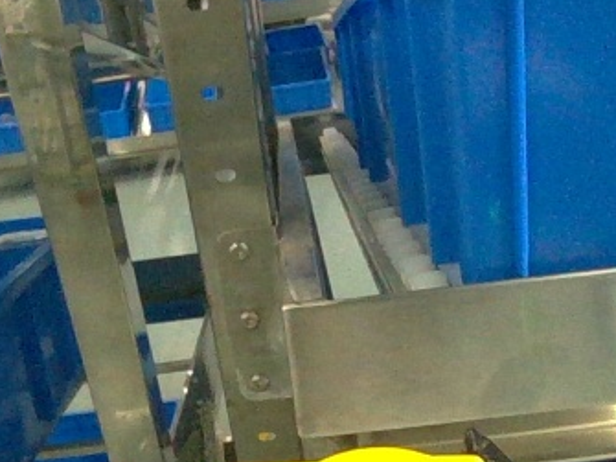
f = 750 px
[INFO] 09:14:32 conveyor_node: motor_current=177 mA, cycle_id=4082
Query: Let me know the depth of point (289, 367). Give it in centimetres.
Result: 37.0 cm
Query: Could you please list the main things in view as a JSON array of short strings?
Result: ["blue plastic bins", "metal rack posts", "metal crossbar", "row of white rollers", "bolts", "yellow object at the bottom edge"]
Query: Of point (15, 4) and the large blue crate at (585, 78), which one is farther from the camera?
Result: point (15, 4)
Query: distance camera point (15, 435)
Give it in centimetres.
Result: 57.7 cm
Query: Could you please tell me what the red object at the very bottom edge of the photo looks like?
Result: The object at the very bottom edge is actually yellow rather than red, and it has a smooth, curved top.
Query: How far is point (359, 431) from me, looking through this camera? Give it in centimetres.
Result: 37.4 cm
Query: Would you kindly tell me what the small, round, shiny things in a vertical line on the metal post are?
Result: They are bolt or screw heads fastening a metal plate to the post.
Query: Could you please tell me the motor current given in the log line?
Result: 177 mA
